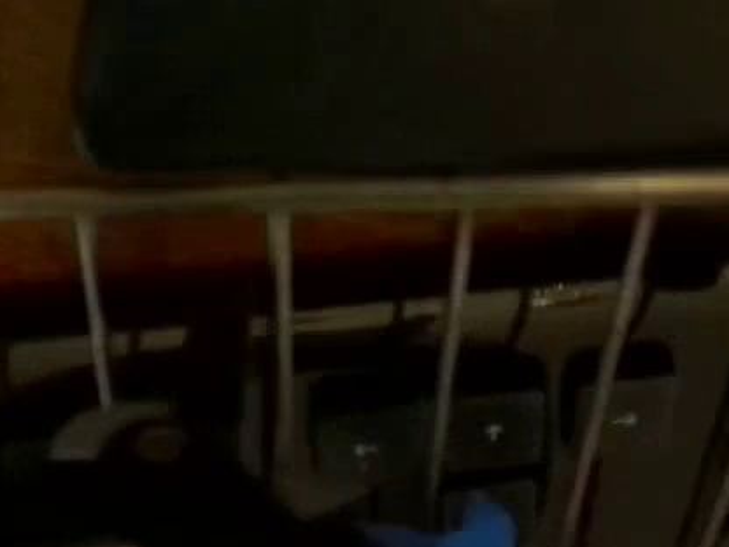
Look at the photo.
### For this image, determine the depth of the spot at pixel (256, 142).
Maybe 12.3 centimetres.

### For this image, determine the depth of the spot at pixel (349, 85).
Maybe 12.1 centimetres.

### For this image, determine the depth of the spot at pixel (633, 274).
Maybe 18.5 centimetres.

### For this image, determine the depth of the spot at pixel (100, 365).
Maybe 18.3 centimetres.

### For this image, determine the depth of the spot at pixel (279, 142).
Maybe 12.4 centimetres.

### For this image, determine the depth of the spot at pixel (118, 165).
Maybe 12.1 centimetres.

